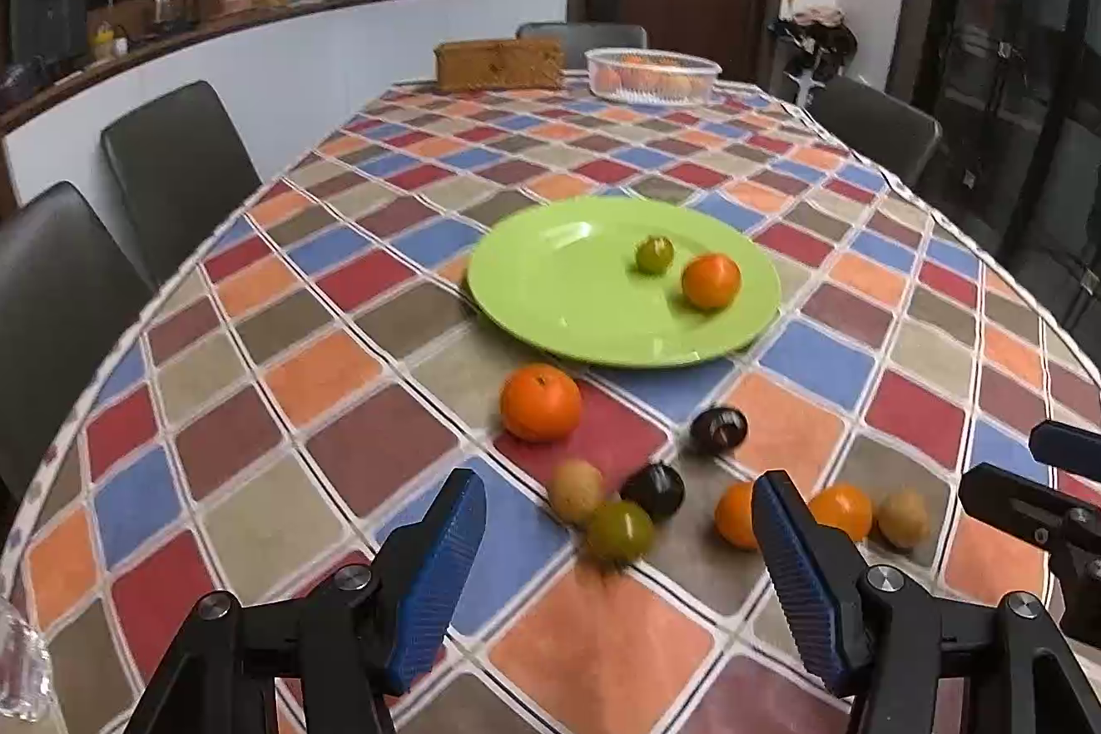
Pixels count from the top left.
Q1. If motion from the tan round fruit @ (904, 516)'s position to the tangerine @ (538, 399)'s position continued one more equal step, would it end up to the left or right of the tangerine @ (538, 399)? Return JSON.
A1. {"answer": "left"}

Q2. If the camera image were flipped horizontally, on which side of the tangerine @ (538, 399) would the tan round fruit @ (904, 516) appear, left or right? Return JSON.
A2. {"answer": "left"}

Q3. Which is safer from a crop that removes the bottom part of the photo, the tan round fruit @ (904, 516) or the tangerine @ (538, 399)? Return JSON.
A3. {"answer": "the tangerine"}

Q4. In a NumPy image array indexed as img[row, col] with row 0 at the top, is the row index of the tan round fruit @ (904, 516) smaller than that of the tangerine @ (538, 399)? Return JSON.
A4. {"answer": "no"}

